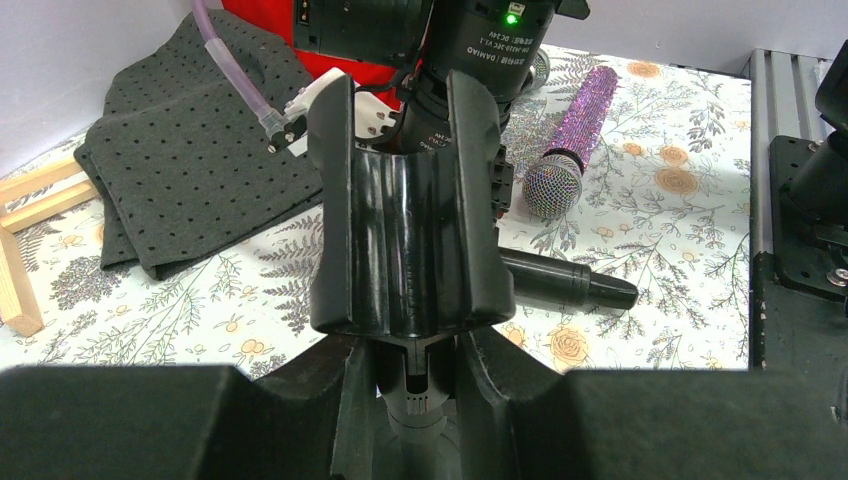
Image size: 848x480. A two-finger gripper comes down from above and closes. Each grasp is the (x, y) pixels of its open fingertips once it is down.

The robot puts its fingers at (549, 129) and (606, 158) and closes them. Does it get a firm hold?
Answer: Yes

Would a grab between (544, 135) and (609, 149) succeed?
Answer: Yes

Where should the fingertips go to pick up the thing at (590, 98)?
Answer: [[547, 135], [605, 151]]

